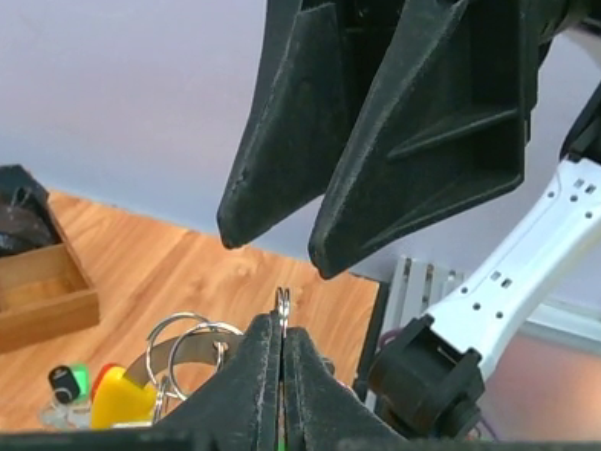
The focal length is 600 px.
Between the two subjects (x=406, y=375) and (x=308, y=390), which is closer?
(x=308, y=390)

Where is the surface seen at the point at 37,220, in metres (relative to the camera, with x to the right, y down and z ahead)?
(-0.289, -0.005, 0.647)

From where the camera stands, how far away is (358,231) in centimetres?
16.1

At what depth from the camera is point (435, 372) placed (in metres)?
0.45

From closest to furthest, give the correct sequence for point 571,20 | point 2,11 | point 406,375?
point 571,20, point 406,375, point 2,11

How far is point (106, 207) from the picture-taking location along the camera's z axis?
0.81 meters

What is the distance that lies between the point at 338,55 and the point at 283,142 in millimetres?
38

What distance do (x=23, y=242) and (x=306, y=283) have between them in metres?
0.33

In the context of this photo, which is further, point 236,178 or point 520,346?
point 520,346

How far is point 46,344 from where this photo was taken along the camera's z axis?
1.949 feet

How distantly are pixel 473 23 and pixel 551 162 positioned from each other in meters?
0.58

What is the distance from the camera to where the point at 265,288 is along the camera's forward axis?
720 millimetres

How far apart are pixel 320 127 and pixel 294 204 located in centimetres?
2.7

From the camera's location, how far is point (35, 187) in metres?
0.68

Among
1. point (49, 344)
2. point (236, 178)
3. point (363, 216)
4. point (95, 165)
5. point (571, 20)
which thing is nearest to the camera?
point (363, 216)

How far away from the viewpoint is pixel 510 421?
0.61 m

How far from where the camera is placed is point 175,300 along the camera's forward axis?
677 mm

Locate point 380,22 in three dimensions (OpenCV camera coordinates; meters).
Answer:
(0.027, -0.068, 0.205)

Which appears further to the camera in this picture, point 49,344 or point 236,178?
point 49,344

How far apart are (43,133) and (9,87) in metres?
0.07

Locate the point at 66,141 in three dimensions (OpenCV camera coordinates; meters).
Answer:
(-0.334, -0.119, 0.849)

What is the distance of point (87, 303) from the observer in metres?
0.60

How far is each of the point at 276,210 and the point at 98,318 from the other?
0.49 metres
